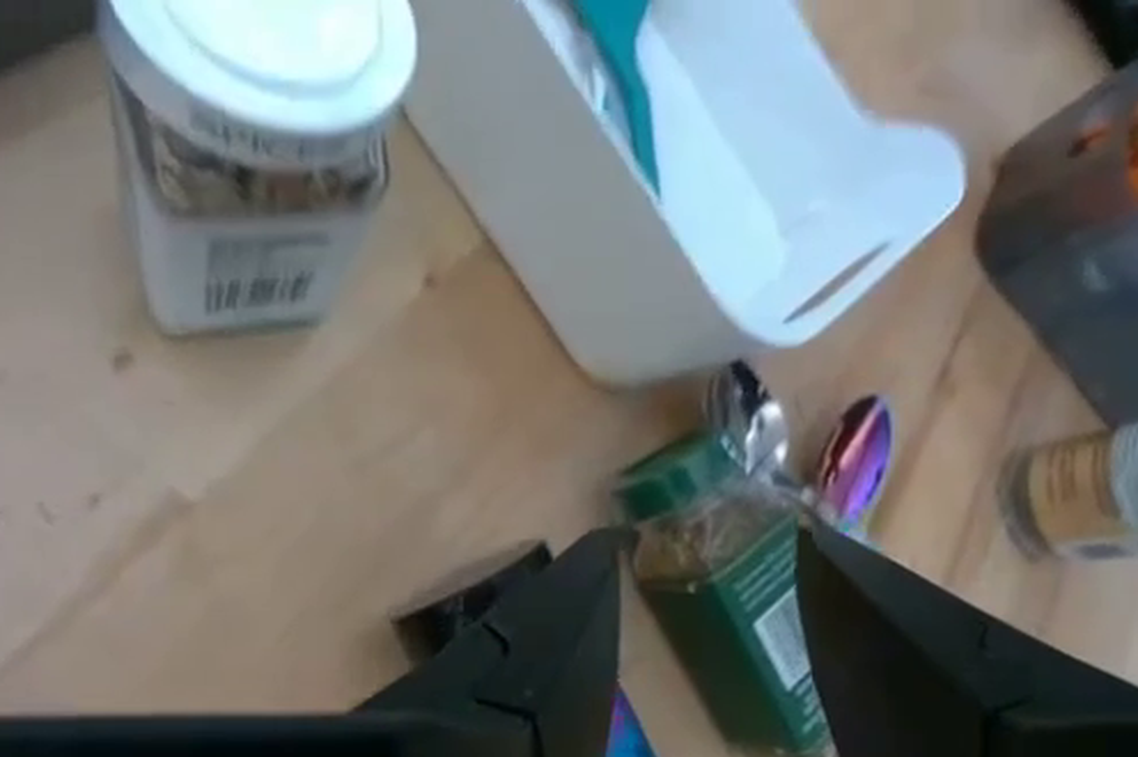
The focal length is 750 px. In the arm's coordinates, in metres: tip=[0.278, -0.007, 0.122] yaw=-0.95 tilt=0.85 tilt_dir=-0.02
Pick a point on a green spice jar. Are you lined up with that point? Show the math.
Green spice jar: at (716, 526)
Going straight down, the gripper lands at: (441, 594)
Offset right in the image: about 0.073 m
Offset up in the image: about 0.021 m
Image right, in the arm's axes = (cos(yaw), sin(yaw)) = (cos(-0.95), sin(-0.95)) = (0.582, -0.813)
Image up, in the arm's axes = (-sin(yaw), cos(yaw)) = (0.813, 0.582)
Move = offset right * image right + offset up * image up = 0.073 * (0.582, -0.813) + 0.021 * (0.813, 0.582) = (0.060, -0.047) m
Goal = tip + move = (0.278, -0.007) + (0.060, -0.047) = (0.338, -0.054) m
Length of the move = sqrt(0.060^2 + (-0.047)^2) = 0.076 m
Lined up (within 0.02 m)? 0.076 >= 0.02, so no
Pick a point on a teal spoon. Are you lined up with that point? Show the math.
Teal spoon: at (616, 44)
Going straight down, the gripper lands at: (441, 594)
Offset right in the image: about 0.049 m
Offset up in the image: about 0.202 m
Image right, in the arm's axes = (cos(yaw), sin(yaw)) = (cos(-0.95), sin(-0.95)) = (0.582, -0.813)
Image up, in the arm's axes = (-sin(yaw), cos(yaw)) = (0.813, 0.582)
Move = offset right * image right + offset up * image up = 0.049 * (0.582, -0.813) + 0.202 * (0.813, 0.582) = (0.193, 0.078) m
Goal = tip + move = (0.278, -0.007) + (0.193, 0.078) = (0.471, 0.071) m
Length of the move = sqrt(0.193^2 + 0.078^2) = 0.208 m
Lined up (within 0.02 m)? 0.208 >= 0.02, so no
